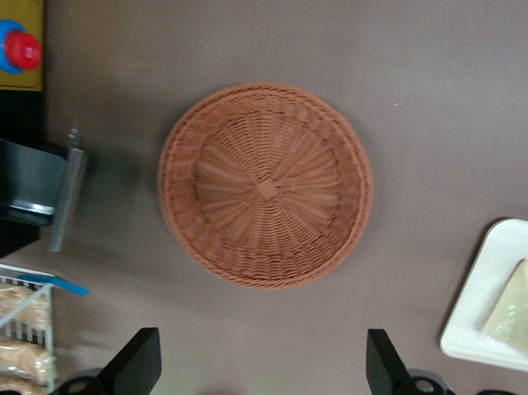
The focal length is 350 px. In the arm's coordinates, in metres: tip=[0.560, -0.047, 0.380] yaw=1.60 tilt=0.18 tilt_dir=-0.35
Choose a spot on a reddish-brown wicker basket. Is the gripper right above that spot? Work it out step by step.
Reddish-brown wicker basket: pixel (264, 185)
Going straight down, the gripper lands at: (299, 174)
Error right in the picture ≈ -0.050 m
Error up in the picture ≈ -0.016 m
Picture right, in the arm's axes = (cos(yaw), sin(yaw)) = (cos(1.60), sin(1.60)) = (-0.029, 1.000)
Picture up, in the arm's axes = (-sin(yaw), cos(yaw)) = (-1.000, -0.029)
Move = error right × picture right + error up × picture up = -0.050 × (-0.029, 1.000) + (-0.016) × (-1.000, -0.029) = (0.017, -0.050) m
Goal = tip + move = (0.560, -0.047) + (0.017, -0.050) = (0.577, -0.097) m
Length of the move = √(0.017² + (-0.050)²) = 0.053 m
Lined up (within 0.02 m)? 0.053 ≥ 0.02, so no
